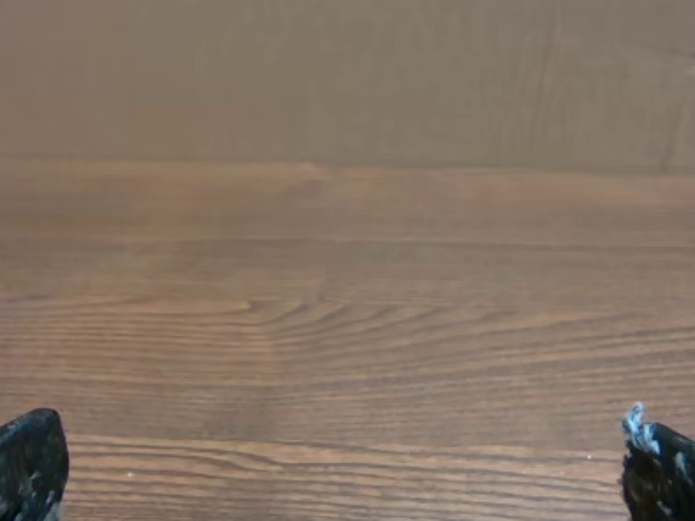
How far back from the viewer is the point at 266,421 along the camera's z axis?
0.317 metres

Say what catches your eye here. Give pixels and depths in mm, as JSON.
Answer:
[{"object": "cardboard wall", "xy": [354, 30], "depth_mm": 553}]

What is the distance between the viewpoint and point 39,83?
23.50 inches

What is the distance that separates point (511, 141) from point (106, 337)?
1.438 feet

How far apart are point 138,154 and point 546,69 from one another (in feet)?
1.451

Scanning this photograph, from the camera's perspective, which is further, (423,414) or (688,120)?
(688,120)

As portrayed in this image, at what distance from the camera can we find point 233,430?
31.1 cm

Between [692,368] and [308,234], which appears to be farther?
[308,234]

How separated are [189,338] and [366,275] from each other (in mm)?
138

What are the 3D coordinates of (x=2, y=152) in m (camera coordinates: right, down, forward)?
(-0.387, -0.122, 0.640)

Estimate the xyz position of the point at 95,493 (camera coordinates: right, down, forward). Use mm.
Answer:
(-121, 112, 278)

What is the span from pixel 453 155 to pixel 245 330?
33.4 centimetres

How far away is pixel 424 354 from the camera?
362 millimetres

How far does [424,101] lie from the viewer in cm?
58.5

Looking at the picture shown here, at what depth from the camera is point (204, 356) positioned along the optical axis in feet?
1.185

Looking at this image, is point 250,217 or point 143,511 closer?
point 143,511

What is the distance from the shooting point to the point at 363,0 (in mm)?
538

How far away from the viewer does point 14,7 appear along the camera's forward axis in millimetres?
559
